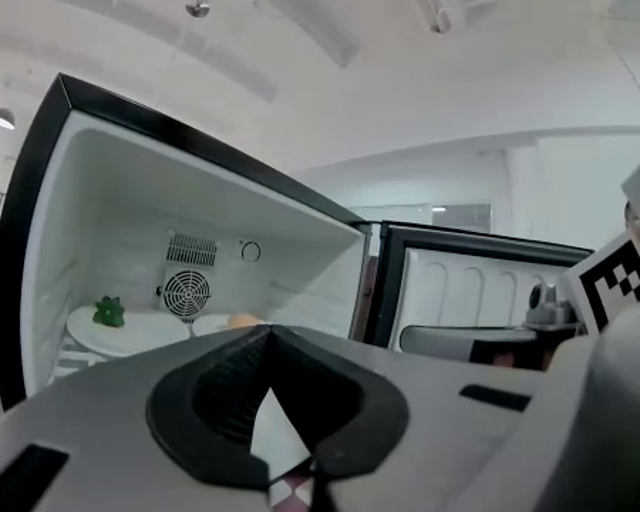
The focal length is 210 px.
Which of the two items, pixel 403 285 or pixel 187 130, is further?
pixel 403 285

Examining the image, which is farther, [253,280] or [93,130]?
[253,280]

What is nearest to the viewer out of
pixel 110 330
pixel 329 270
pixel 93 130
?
pixel 93 130

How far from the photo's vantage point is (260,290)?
17.49 inches

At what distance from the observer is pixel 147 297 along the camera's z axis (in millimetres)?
265

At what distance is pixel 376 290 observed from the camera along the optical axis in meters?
0.323

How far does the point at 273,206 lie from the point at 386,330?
23.5 cm

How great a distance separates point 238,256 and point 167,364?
351mm

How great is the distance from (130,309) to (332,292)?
31.9cm

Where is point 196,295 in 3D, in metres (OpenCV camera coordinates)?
(-0.203, 0.072, 0.323)

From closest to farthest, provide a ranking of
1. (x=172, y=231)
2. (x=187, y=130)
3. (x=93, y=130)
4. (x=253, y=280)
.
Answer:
1. (x=93, y=130)
2. (x=187, y=130)
3. (x=172, y=231)
4. (x=253, y=280)

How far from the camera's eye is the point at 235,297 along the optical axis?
0.398m

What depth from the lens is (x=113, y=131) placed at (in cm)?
7.6

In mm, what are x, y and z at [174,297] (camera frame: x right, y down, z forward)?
(-227, 75, 293)

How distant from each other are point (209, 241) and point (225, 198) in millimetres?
179

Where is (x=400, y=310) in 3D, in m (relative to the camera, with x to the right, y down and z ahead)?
(0.115, 0.079, 0.309)

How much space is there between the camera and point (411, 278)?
1.013 ft

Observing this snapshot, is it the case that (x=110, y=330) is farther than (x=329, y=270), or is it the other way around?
(x=329, y=270)

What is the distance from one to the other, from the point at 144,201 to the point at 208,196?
4.88 inches

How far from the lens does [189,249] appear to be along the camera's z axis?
0.313 meters

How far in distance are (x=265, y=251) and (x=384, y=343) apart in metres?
0.280

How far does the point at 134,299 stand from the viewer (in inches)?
9.82

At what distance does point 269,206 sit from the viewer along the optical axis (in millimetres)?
214
